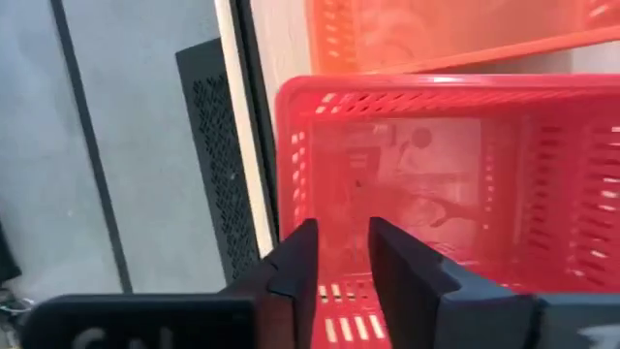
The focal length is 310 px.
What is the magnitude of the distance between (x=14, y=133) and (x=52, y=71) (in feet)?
1.699

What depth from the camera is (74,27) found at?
59.30 inches

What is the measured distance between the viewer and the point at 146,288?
163.0 cm

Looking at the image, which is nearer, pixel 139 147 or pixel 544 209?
pixel 544 209

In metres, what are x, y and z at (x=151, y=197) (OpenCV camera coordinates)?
(-0.780, 0.095, 1.510)

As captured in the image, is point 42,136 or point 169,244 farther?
point 42,136

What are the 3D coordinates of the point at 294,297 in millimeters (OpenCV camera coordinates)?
(-3, 23, 60)

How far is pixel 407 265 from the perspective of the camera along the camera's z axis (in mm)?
72

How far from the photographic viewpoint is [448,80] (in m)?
0.114

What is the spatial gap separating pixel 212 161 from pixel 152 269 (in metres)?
1.239

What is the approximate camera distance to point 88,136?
1593 millimetres

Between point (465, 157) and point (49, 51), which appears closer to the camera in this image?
point (465, 157)

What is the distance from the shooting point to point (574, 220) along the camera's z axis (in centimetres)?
17.6

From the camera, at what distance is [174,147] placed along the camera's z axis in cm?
141.4

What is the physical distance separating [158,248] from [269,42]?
1.557 meters

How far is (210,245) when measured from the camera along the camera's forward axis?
143.0 cm

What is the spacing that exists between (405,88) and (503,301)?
0.088m

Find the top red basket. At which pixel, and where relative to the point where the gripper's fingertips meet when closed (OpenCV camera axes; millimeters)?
[455, 203], offset (81, -3, 89)
